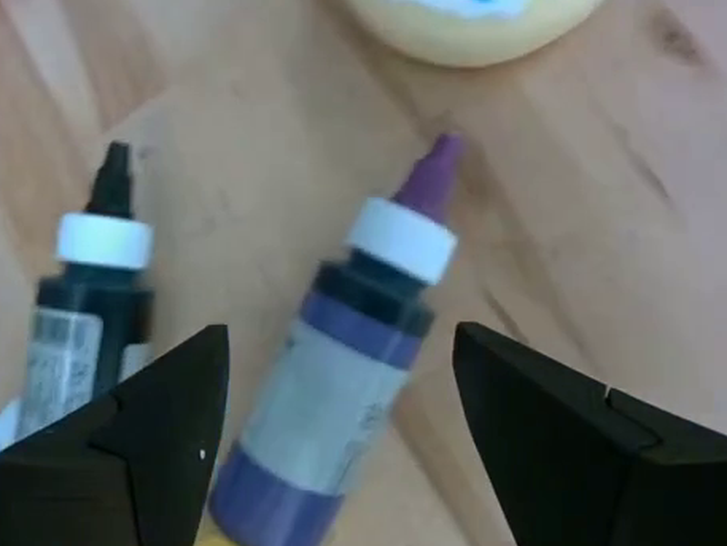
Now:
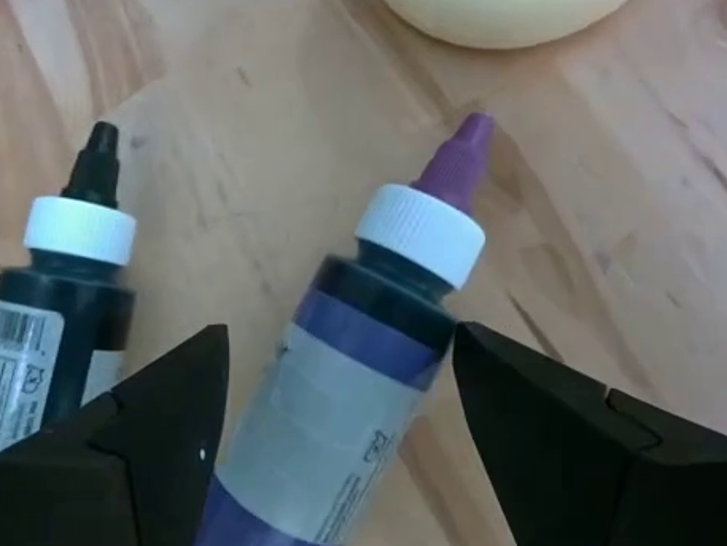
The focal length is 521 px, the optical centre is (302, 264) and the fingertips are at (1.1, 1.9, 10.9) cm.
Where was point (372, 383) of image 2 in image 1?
[366, 368]
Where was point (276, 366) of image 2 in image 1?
[286, 355]
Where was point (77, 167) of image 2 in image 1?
[97, 186]
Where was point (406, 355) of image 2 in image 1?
[393, 343]
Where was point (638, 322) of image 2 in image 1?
[583, 303]
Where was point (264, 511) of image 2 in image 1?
[282, 470]
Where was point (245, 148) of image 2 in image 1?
[244, 158]
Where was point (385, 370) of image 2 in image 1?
[377, 356]
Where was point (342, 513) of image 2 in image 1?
[346, 470]
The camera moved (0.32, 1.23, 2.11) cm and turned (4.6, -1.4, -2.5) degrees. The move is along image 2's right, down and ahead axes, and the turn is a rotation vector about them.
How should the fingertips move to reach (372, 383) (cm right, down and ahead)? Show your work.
Same point in image 1: (366, 368)
Lens distortion: small
With the camera's turn undone = (366, 368) rotated by (-4.6, 1.4, 2.5) degrees = (375, 416)
Parallax in y = 416 − 383 = 33 px
Pixels from centre = 416 − 264 = 152 px
Depth = (focal length × move down − pixels from centre × move ahead) ÷ parallax = (521 × 1.23 − 152 × 2.11) ÷ 33 = (640.83 − 320.72) ÷ 33 = 320.11 ÷ 33 = 9.7 cm
Right of the camera = (x − centre x) × depth ÷ focal length = (372 − 302) × 9.7 ÷ 521 = 1.3 cm
Down from the camera = (y − centre y) × depth ÷ focal length = (383 − 264) × 9.7 ÷ 521 = 2.2 cm
Offset = (right, down, depth) − fingertips = (1.3, 2.2, 9.7) − (1.1, 1.9, 10.9) = (0.2, 0.3, -1.2) cm
Between the fingers? yes
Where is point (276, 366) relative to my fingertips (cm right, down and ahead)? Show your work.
Same point in image 1: (286, 355)
Lens distortion: small
With the camera's turn undone = (286, 355) rotated by (-4.6, 1.4, 2.5) degrees = (294, 398)
Parallax in y = 398 − 366 = 32 px
Pixels from centre = 398 − 264 = 134 px
Depth = (focal length × move down − pixels from centre × move ahead) ÷ parallax = (521 × 1.23 − 134 × 2.11) ÷ 32 = (640.83 − 282.74) ÷ 32 = 358.09 ÷ 32 = 11.2 cm
Right of the camera = (x − centre x) × depth ÷ focal length = (276 − 302) × 11.2 ÷ 521 = -0.6 cm
Down from the camera = (y − centre y) × depth ÷ focal length = (366 − 264) × 11.2 ÷ 521 = 2.2 cm
Offset = (right, down, depth) − fingertips = (-0.6, 2.2, 11.2) − (1.1, 1.9, 10.9) = (-1.7, 0.3, 0.3) cm
Between the fingers? yes
